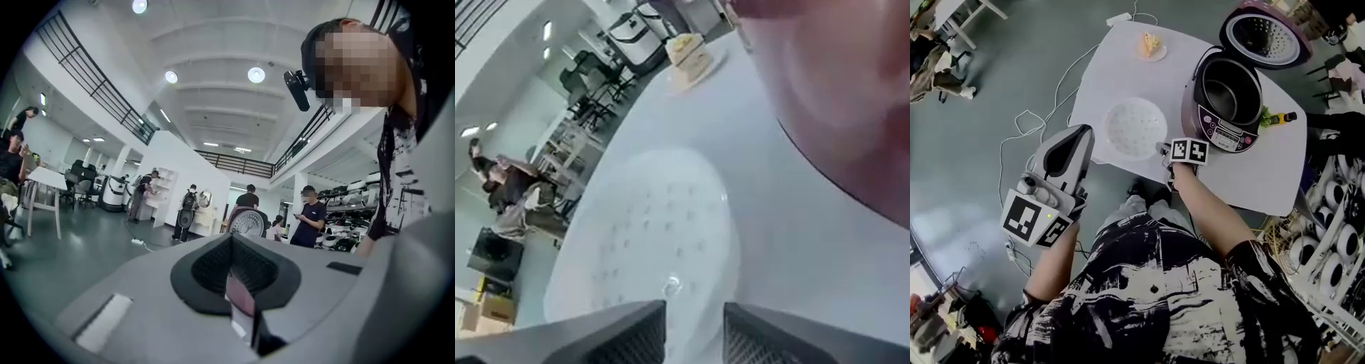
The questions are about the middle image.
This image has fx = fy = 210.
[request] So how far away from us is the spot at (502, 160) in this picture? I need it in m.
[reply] 1.83 m
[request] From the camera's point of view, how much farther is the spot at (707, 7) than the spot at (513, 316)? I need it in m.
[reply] 0.80 m
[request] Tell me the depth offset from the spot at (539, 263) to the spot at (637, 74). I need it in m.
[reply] 1.37 m
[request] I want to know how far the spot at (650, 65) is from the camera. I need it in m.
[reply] 3.60 m
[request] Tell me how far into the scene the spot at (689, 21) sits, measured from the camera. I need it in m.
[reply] 2.96 m
